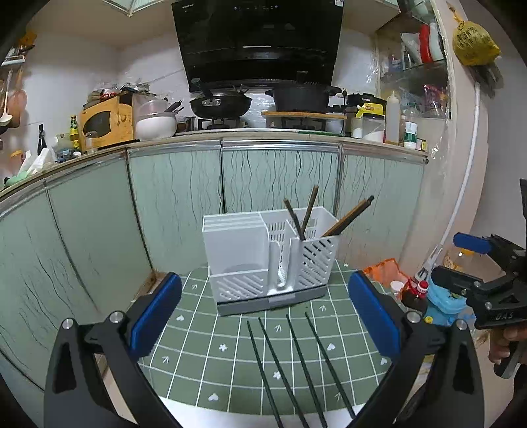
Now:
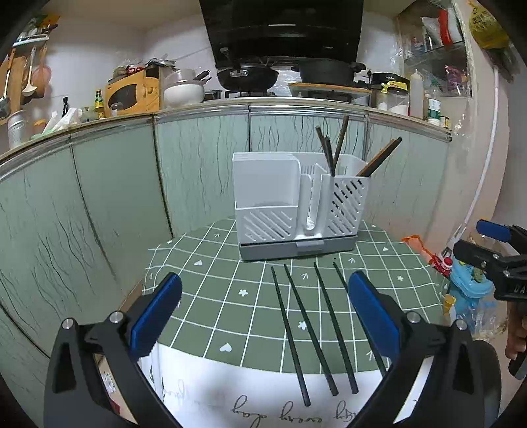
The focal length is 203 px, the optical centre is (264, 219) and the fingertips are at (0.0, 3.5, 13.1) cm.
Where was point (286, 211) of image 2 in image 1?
[257, 274]
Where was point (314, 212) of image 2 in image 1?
[284, 270]
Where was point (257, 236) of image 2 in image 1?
[231, 295]
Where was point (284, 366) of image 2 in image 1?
[264, 410]
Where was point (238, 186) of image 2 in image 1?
[210, 253]
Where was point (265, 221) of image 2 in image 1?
[238, 283]
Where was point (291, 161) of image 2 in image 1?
[260, 228]
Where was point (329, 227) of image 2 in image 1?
[300, 281]
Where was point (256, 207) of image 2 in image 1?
[228, 273]
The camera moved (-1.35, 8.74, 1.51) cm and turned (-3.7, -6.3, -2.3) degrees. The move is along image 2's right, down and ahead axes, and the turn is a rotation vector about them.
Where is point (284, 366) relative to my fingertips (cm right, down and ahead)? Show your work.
Match in image 1: (264, 410)
Lens distortion: too large to triangulate
Depth ≈ 19.9 cm
Right of the camera ≈ 2.5 cm
Down from the camera ≈ 18.0 cm
Offset = (right, down, depth) − fingertips = (2.5, 18.0, 19.9) − (0.0, 3.5, 13.1) = (2.5, 14.5, 6.8) cm
If I closed now, would that point be between the fingertips? no
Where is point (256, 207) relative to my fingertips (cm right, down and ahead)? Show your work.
Match in image 1: (228, 273)
Lens distortion: small
Corrected for the turn = (228, 273) rotated by (3.7, 6.3, 2.3) degrees = (249, 258)
Shift in y = 258 − 207 = 51 px
Pixels from centre = 258 − 219 = 39 px
Depth = (focal length × move down − pixels from centre × move ahead) / shift = (203 × 8.74 − 39 × 1.51) / 51 = (1774.22 − 58.89) / 51 = 1715.33 / 51 = 33.6 cm
Right of the camera = (x − centre x) × depth / focal length = (256 − 264) × 33.6 / 203 = -1.3 cm
Down from the camera = (y − centre y) × depth / focal length = (207 − 219) × 33.6 / 203 = -2.0 cm
Offset = (right, down, depth) − fingertips = (-1.3, -2.0, 33.6) − (0.0, 3.5, 13.1) = (-1.3, -5.5, 20.5) cm
If I closed now, would that point be between the fingertips? no
